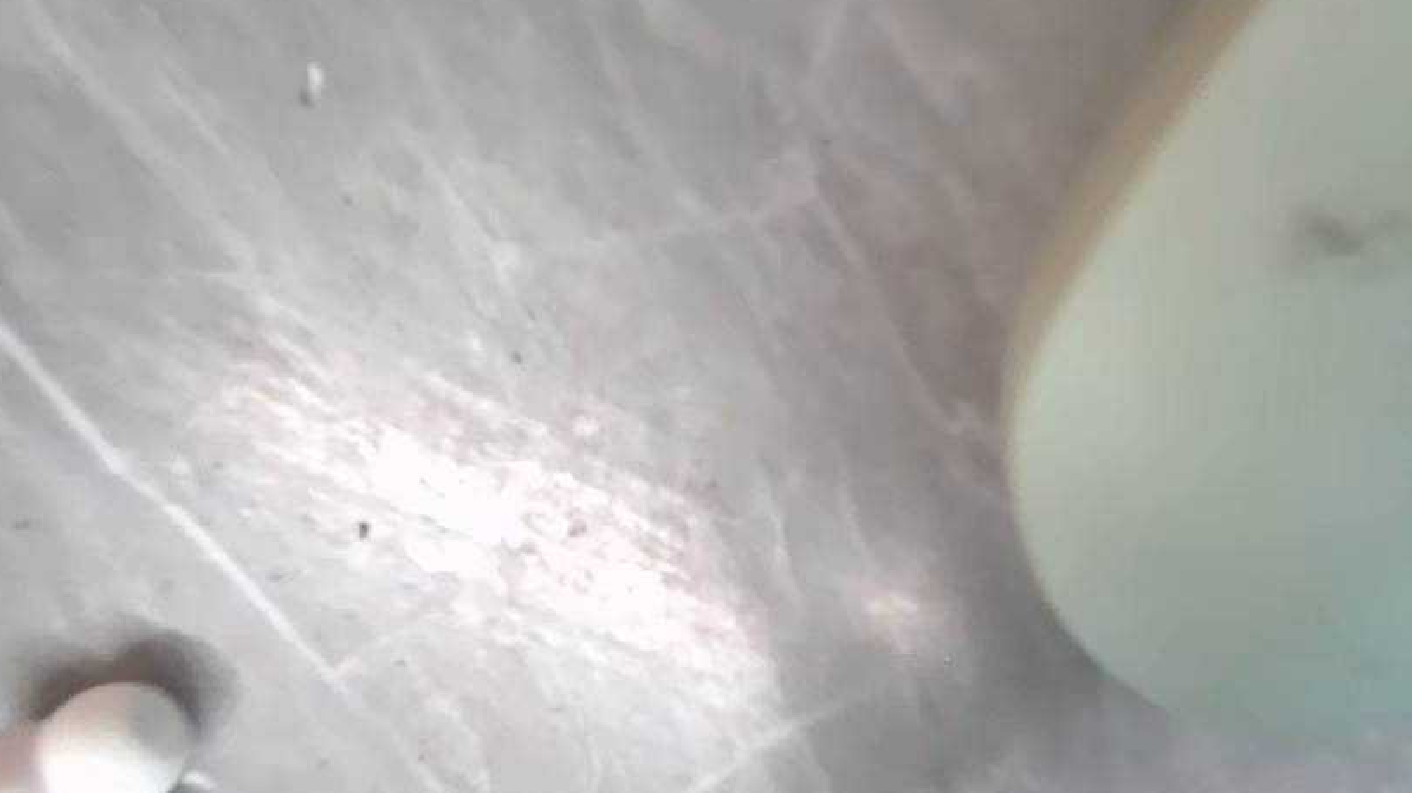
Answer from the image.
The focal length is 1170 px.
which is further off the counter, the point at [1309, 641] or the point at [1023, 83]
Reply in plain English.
Of the point at [1309, 641] and the point at [1023, 83], the point at [1309, 641] is higher.
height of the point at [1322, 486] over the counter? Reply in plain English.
Relative to the counter, the height of the point at [1322, 486] is 2.6 centimeters.
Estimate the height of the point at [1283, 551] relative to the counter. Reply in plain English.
Relative to the counter, the height of the point at [1283, 551] is 2.6 centimeters.
